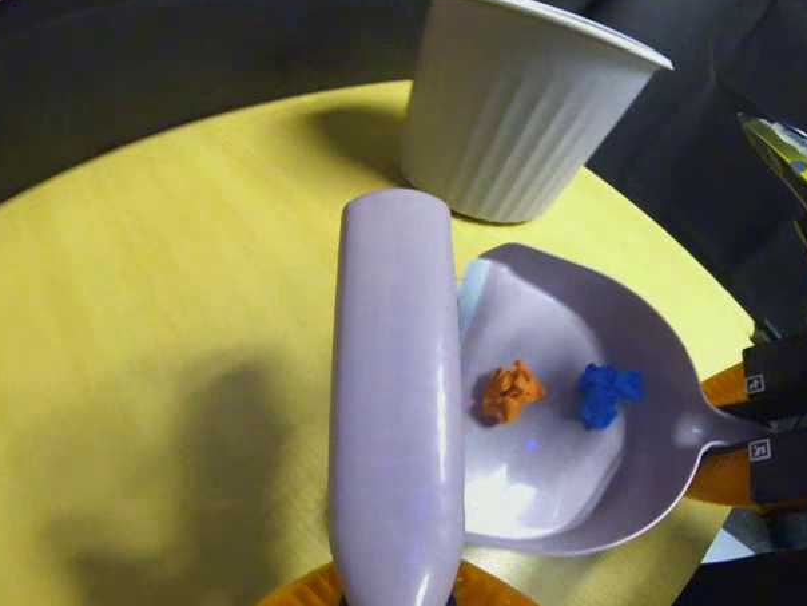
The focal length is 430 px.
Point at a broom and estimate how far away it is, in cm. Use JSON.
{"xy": [397, 415], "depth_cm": 11.1}
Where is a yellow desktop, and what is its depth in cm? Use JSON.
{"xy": [72, 345], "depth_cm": 21.5}
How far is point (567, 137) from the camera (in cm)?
23.1
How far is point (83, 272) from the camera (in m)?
0.24
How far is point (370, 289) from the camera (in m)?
0.12
